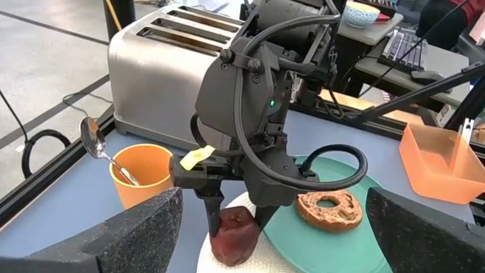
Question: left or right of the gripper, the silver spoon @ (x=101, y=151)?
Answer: left

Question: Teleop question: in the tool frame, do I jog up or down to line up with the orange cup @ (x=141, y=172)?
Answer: down

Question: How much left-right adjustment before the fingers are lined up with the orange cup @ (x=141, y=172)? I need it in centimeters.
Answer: left: 17.2 cm

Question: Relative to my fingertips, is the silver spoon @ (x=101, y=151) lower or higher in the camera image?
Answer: higher

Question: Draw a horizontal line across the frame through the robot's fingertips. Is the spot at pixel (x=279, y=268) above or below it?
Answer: below

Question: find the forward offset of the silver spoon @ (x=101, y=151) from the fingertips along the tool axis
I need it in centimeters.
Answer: 21.2 cm

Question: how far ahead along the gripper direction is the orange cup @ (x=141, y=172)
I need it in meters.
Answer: 0.258 m

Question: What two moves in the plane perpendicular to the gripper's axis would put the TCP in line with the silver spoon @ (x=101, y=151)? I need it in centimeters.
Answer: left: 19.7 cm / down: 5.3 cm

